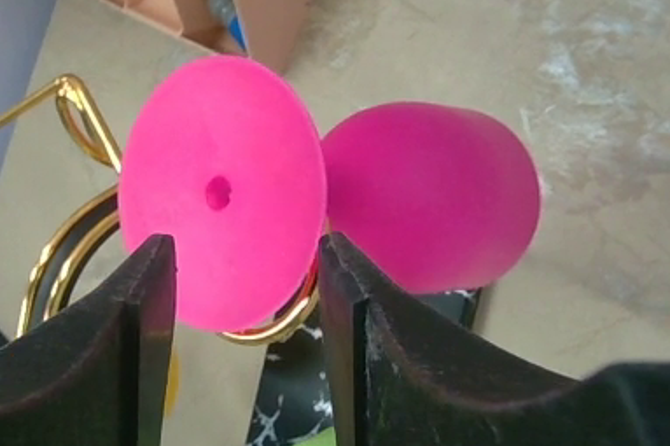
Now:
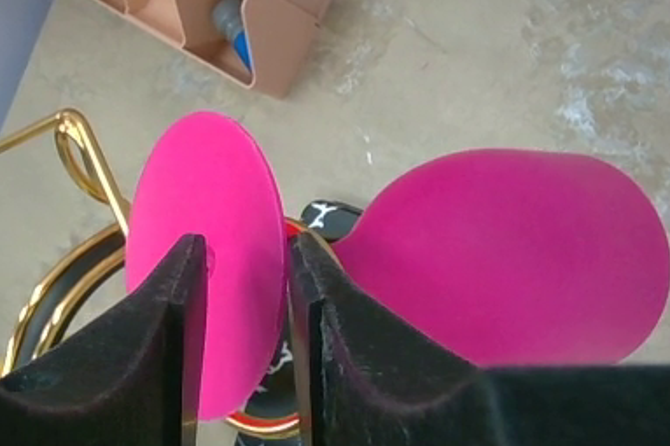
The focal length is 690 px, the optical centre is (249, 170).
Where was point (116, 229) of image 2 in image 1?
[117, 190]
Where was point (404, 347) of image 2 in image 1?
on the gripper
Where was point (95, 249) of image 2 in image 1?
[98, 208]
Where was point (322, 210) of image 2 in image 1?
hidden
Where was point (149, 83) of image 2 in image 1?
[152, 74]
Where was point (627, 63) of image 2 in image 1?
[605, 15]
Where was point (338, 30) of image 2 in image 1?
[328, 8]
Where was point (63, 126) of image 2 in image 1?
[63, 91]
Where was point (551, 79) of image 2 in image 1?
[534, 37]
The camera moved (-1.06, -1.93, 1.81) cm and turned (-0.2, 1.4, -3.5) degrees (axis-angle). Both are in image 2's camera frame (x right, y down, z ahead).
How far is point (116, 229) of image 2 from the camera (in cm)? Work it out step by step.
Same point in image 1: (117, 190)
Lens distortion: small
Without the rotation = (117, 190) rotated by (0.2, -1.4, 3.5) degrees = (99, 179)
Parallax in y = 179 − 229 = -50 px
Pixels from centre = 179 − 170 = 9 px
Depth = (focal length × move down − pixels from centre × move ahead) ÷ parallax = (690 × (-1.93) − 9 × 1.81) ÷ (-50) = (-1331.7 − 16.29) ÷ (-50) = -1347.99 ÷ (-50) = 27.0 cm
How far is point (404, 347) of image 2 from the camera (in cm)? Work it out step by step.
Same point in image 1: it moves with the camera, so can't triangulate
Depth ≈ 8.5 cm
